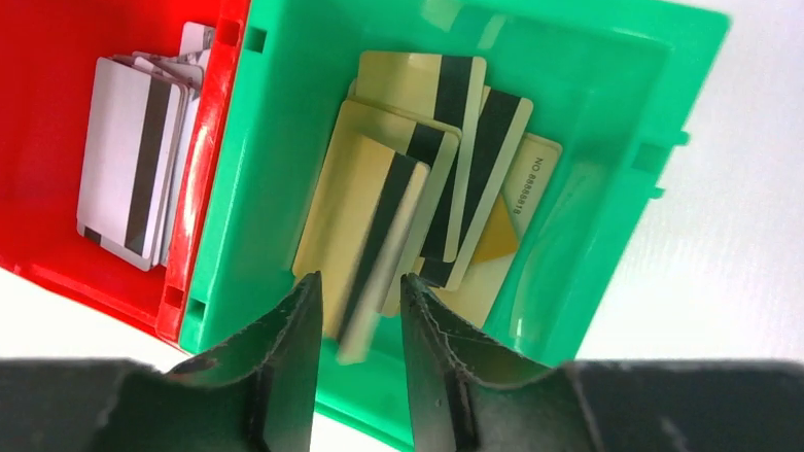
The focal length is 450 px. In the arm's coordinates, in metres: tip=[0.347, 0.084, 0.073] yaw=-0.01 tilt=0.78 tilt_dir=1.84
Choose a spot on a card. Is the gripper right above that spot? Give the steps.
Card: at (429, 84)
Where the gripper would land: (379, 263)
Error right in the image ≈ 0.015 m
Error up in the image ≈ 0.071 m
Image right, in the arm's axes = (cos(yaw), sin(yaw)) = (cos(-0.01), sin(-0.01)) = (1.000, -0.010)
Image up, in the arm's axes = (-sin(yaw), cos(yaw)) = (0.010, 1.000)
Move = error right · image right + error up · image up = 0.015 · (1.000, -0.010) + 0.071 · (0.010, 1.000) = (0.016, 0.071) m
New position = tip + move = (0.347, 0.084) + (0.016, 0.071) = (0.363, 0.155) m
Distance to move = √(0.016² + 0.071²) = 0.073 m
Lined up (within 0.02 m)? 0.073 ≥ 0.02, so no
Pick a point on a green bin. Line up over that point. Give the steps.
Green bin: at (593, 49)
Where the gripper would land: (379, 263)
Error right in the image ≈ 0.066 m
Error up in the image ≈ 0.070 m
Image right, in the arm's axes = (cos(yaw), sin(yaw)) = (cos(-0.01), sin(-0.01)) = (1.000, -0.010)
Image up, in the arm's axes = (-sin(yaw), cos(yaw)) = (0.010, 1.000)
Move = error right · image right + error up · image up = 0.066 · (1.000, -0.010) + 0.070 · (0.010, 1.000) = (0.067, 0.069) m
New position = tip + move = (0.347, 0.084) + (0.067, 0.069) = (0.414, 0.153) m
Distance to move = √(0.067² + 0.069²) = 0.096 m
Lined up before moving (within 0.02 m)? 0.096 ≥ 0.02, so no
